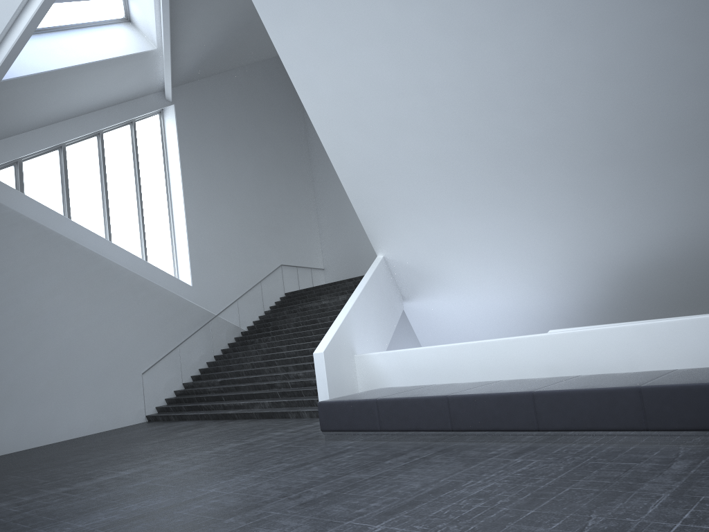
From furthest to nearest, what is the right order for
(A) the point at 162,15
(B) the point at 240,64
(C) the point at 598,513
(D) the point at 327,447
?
(B) the point at 240,64
(A) the point at 162,15
(D) the point at 327,447
(C) the point at 598,513

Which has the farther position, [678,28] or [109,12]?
[109,12]

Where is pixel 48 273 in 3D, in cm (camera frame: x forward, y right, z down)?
(1443, -720, 19)

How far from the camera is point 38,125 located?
48.5ft

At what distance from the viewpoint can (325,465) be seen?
23.4 ft

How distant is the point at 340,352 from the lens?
1293 cm

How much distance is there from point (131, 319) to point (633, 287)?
41.0ft

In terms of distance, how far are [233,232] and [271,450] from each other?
13.4 meters

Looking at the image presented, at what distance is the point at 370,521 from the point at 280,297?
1870 cm

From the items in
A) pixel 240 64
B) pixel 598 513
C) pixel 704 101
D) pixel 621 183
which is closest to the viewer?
pixel 598 513

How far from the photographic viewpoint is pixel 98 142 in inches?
678

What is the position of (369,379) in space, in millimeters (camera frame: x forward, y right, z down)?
(13434, 326, 2477)

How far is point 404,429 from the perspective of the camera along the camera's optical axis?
8009mm

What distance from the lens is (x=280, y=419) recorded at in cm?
1262

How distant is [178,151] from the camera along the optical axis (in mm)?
19395

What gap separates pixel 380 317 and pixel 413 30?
7833 mm

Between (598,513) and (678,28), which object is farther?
(678,28)

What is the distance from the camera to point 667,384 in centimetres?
599

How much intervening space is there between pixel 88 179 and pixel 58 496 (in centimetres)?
1133

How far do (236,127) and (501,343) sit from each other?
14.7 meters

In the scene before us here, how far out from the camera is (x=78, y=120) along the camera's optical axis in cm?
1601

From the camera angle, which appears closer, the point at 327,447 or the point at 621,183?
the point at 327,447

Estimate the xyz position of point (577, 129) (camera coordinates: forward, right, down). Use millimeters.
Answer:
(10708, 3894, -2385)
